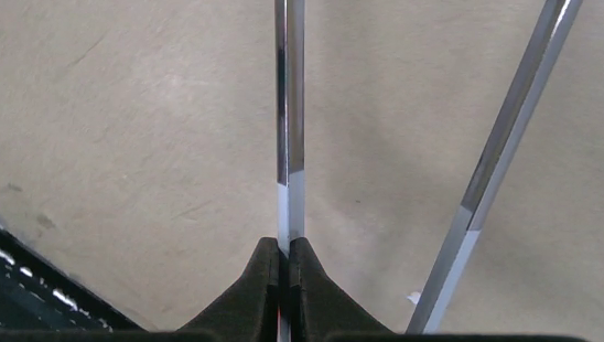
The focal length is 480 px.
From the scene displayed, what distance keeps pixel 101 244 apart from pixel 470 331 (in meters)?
0.159

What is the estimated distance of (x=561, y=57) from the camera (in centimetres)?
15.2

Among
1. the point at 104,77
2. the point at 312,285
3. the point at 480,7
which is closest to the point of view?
the point at 312,285

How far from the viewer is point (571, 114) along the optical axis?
0.156m

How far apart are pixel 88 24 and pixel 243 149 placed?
0.239 ft

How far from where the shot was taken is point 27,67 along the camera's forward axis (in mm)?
185

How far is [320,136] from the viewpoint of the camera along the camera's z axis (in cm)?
17.3

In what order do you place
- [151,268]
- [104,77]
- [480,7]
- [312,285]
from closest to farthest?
[312,285] < [480,7] < [104,77] < [151,268]

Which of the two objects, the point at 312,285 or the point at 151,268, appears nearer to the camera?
the point at 312,285

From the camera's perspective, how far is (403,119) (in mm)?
166

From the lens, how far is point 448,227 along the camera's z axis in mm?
176

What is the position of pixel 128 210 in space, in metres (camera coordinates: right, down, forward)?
(-0.073, 0.017, 0.198)

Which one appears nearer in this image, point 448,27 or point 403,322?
point 448,27

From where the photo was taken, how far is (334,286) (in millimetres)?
100

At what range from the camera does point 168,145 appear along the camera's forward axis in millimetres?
185

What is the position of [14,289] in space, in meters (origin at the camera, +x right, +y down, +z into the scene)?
(-0.137, 0.056, 0.219)

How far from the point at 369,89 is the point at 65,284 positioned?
0.164 meters

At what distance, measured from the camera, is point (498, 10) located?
15.1 cm

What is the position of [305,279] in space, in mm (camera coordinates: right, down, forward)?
(1, 24, 103)

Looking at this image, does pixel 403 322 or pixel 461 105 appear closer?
pixel 461 105

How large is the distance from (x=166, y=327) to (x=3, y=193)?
0.308 ft

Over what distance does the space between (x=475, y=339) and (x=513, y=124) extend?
0.141 metres

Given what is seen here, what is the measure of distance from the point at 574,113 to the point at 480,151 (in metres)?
0.031
